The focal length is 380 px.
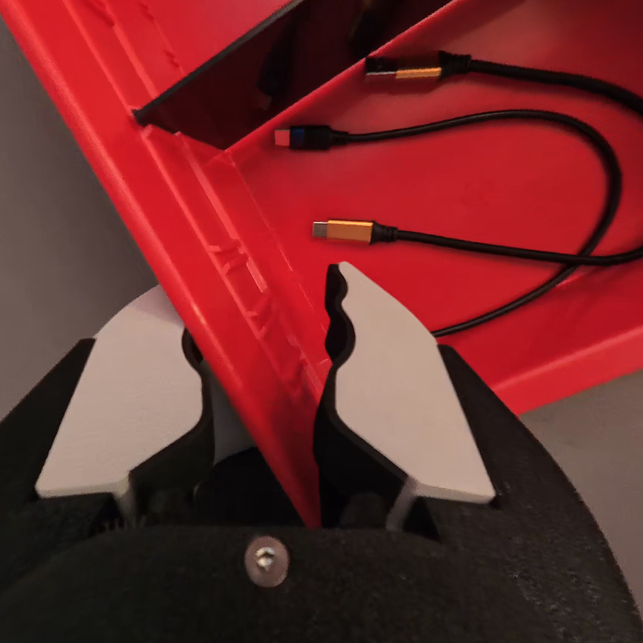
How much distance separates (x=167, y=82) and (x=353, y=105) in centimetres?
8.1

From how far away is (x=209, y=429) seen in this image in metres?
0.07

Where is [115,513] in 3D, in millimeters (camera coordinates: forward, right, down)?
(61, -34, 31)

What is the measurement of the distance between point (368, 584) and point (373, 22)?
0.16m

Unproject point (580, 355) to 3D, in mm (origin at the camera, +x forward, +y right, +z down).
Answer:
(150, 90, 10)

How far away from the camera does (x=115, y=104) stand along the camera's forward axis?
0.314 ft

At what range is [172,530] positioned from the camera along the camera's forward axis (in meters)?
0.05

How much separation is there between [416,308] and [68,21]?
172mm

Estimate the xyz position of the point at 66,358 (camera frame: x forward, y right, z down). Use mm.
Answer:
(80, -58, 8)

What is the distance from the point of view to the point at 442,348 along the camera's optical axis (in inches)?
3.79

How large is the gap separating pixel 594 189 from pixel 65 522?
21.7 cm

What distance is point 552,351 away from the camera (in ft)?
0.52

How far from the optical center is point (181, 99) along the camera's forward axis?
103mm

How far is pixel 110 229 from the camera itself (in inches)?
7.36

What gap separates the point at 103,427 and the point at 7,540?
0.02 m

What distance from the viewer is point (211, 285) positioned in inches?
4.15

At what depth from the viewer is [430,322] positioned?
0.645 feet
